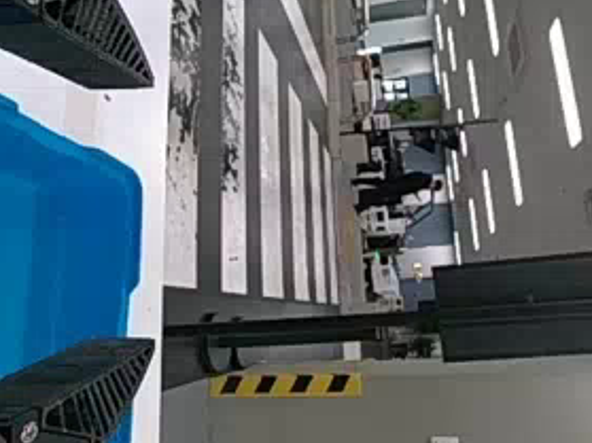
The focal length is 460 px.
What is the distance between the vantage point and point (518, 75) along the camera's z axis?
5.896 metres

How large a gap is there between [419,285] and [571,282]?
9.924 metres

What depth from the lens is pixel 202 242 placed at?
2493 mm

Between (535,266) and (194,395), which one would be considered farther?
(194,395)

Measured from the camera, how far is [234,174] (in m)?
3.033

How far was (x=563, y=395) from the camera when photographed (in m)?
2.024

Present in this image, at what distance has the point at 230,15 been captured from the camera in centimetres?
319.4

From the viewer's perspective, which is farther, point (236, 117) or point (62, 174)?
point (236, 117)

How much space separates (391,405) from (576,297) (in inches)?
41.86

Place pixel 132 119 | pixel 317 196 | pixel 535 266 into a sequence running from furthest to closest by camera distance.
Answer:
pixel 317 196 > pixel 535 266 > pixel 132 119

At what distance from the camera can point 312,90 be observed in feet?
19.751

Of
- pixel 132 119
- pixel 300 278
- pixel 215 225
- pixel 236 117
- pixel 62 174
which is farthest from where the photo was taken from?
pixel 300 278

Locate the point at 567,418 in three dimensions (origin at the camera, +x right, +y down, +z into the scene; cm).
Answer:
(120.9, 87.9, 199.7)

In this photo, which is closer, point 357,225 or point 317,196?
point 317,196

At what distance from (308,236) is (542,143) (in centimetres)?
296.7

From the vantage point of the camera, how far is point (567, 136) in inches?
172.72

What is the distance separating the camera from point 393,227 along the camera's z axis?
9.812 metres

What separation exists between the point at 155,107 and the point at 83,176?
263 millimetres

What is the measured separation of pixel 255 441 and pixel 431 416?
34.02 inches

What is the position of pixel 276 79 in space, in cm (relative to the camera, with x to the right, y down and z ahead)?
(-17.3, -132.6, 427.1)

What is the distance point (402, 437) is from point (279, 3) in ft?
13.483

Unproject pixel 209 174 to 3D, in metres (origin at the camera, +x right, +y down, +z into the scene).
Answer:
(-0.490, -0.267, 2.642)

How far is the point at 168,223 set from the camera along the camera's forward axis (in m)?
2.176
